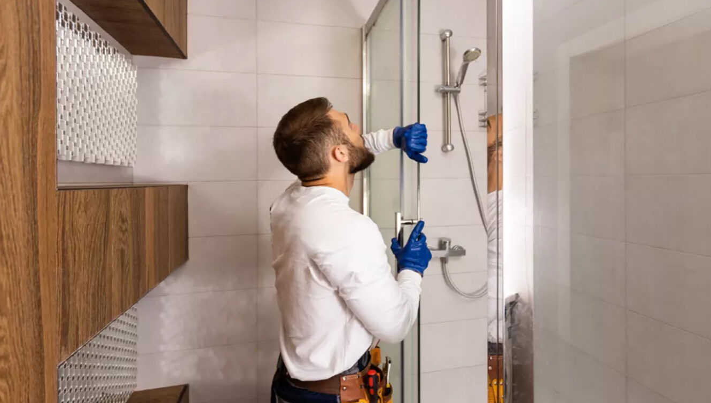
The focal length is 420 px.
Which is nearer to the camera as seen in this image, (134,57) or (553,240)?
(553,240)

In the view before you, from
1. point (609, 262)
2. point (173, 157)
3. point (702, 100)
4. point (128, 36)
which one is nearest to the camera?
point (702, 100)

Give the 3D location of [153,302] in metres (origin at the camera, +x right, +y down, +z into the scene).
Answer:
(-0.80, 0.40, 1.74)

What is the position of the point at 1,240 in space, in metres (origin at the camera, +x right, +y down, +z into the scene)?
(-0.47, 0.05, 0.59)

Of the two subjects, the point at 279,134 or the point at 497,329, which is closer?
the point at 497,329

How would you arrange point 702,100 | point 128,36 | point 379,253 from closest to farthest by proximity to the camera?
point 702,100 < point 379,253 < point 128,36

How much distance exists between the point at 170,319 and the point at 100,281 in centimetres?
89

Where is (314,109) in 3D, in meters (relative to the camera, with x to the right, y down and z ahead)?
(-0.11, -0.26, 1.21)

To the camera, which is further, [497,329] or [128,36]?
[128,36]

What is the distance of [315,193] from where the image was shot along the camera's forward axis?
1.13 m

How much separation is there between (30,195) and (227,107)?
117 centimetres

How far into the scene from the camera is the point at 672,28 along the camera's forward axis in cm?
52

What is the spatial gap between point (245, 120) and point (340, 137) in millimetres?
727

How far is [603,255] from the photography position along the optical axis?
61cm

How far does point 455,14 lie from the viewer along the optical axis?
121 centimetres

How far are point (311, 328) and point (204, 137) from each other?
39.2 inches

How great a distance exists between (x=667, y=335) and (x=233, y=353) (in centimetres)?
162

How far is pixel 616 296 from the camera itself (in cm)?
60

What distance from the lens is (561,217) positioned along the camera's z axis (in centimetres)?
65

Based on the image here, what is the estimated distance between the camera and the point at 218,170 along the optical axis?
1.77 metres

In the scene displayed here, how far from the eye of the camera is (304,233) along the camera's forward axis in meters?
1.07

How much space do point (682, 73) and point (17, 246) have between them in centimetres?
93

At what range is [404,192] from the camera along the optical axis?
1290 mm
